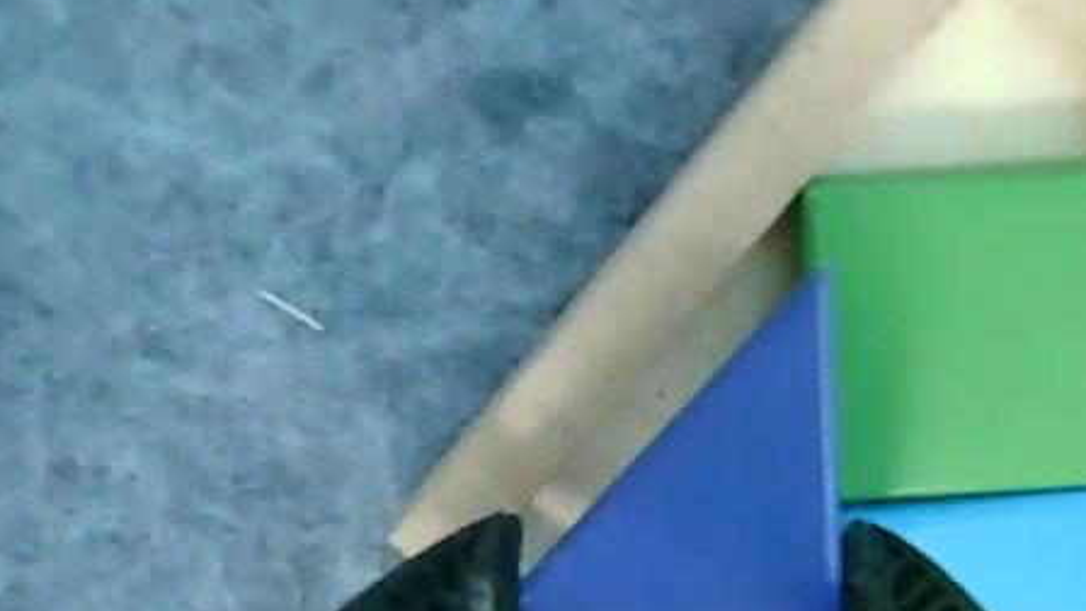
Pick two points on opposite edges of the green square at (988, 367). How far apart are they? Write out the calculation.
True size ≈ 3.5 cm
Edge pixels: (976, 169), (997, 490)
Size in the image = √((997 - 976)² + (490 - 169)²) = 322 px
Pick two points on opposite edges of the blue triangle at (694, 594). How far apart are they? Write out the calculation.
True size ≈ 3.2 cm
Edge pixels: (524, 602), (836, 589)
Size in the image = √((836 - 524)² + (602 - 589)²) = 312 px
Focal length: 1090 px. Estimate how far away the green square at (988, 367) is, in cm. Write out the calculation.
Distance from the camera = focal length · true size / size in the image = 1090 · 3.5 / 322 = 11.8 cm
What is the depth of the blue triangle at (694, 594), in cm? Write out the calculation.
Distance from the camera = focal length · true size / size in the image = 1090 · 3.2 / 312 = 11.2 cm
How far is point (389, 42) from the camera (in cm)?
11.6
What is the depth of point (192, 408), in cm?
12.9
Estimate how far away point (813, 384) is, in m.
0.105
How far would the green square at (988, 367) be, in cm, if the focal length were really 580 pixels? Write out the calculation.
Distance from the camera = focal length · true size / size in the image = 580 · 3.5 / 322 = 6.3 cm
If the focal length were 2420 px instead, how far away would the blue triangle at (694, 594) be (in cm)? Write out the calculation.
Distance from the camera = focal length · true size / size in the image = 2420 · 3.2 / 312 = 24.8 cm
